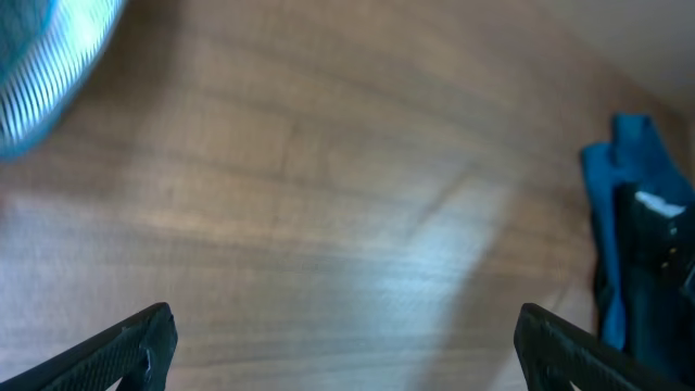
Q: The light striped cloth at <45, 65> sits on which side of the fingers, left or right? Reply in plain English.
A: For the light striped cloth at <45, 65>, it's left.
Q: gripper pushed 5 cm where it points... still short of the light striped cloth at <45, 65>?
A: yes
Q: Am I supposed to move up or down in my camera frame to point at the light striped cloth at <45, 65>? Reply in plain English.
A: I'd say up.
